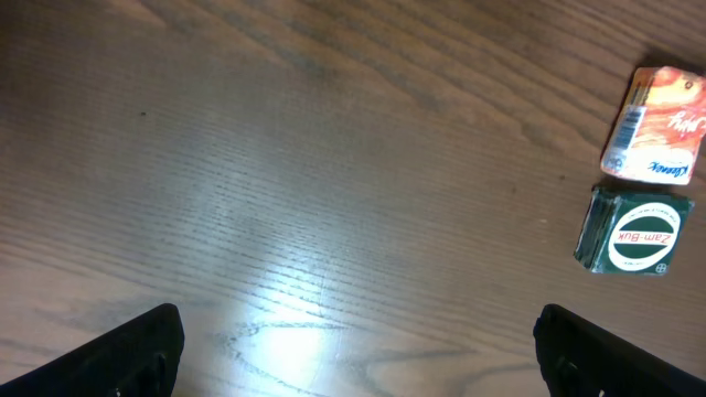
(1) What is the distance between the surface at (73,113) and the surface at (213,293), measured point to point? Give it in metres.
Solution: approx. 0.153 metres
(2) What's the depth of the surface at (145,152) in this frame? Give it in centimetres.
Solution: approx. 23.7 centimetres
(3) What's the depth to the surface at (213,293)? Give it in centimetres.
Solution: approx. 27.3 centimetres
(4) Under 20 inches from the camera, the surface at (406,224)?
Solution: yes
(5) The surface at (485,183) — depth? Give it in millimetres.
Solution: approx. 266 millimetres
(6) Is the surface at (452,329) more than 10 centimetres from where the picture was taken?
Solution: yes
